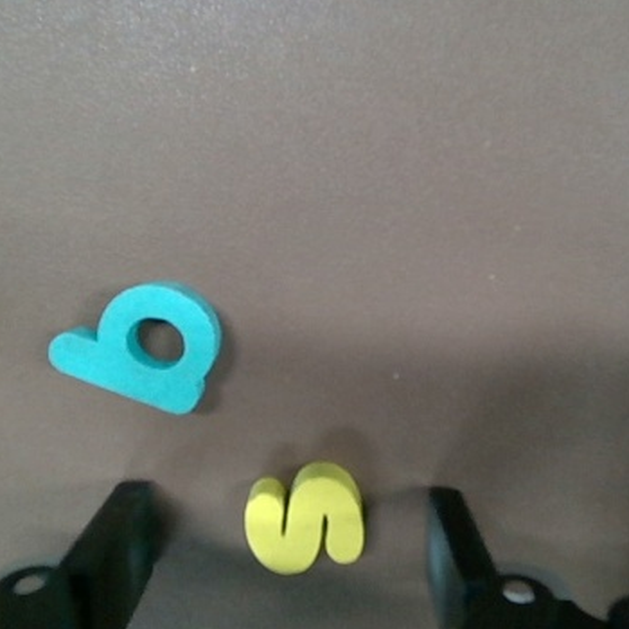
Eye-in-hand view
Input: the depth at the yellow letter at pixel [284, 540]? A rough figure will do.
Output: ~15 cm
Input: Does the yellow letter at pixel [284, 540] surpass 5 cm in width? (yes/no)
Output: no
